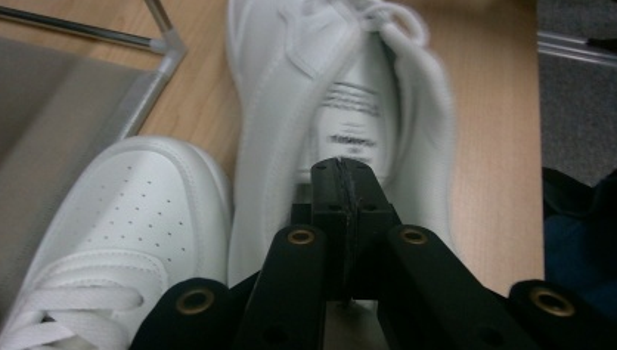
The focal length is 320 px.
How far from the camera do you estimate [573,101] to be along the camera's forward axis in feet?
3.162

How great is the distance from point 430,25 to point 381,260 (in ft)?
0.821

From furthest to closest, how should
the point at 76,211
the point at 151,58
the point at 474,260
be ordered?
the point at 151,58, the point at 474,260, the point at 76,211

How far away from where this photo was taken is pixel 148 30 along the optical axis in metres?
0.267

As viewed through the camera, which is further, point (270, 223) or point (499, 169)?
point (499, 169)

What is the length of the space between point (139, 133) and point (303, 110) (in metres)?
0.159

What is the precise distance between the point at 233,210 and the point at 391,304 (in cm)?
11.8

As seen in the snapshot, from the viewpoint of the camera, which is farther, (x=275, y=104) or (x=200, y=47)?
(x=200, y=47)

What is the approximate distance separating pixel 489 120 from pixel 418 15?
11.0 cm

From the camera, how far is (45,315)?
116 mm

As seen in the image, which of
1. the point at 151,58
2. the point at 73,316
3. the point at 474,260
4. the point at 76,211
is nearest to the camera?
the point at 73,316

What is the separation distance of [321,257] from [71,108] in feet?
0.831

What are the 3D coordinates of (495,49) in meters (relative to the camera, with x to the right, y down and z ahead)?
(0.149, -0.100, 0.254)

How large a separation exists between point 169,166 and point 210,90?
4.10 inches

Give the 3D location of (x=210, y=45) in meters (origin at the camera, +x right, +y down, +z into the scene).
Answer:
(-0.080, -0.105, 0.257)

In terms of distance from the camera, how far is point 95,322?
11.3 centimetres

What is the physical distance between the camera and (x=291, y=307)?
0.178ft

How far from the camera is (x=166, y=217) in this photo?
14.0cm

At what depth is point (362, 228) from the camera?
3.15 inches

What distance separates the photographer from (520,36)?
0.851 ft

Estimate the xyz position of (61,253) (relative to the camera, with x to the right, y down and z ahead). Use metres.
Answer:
(-0.104, 0.033, 0.133)

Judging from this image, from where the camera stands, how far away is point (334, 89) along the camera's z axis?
13.6 centimetres
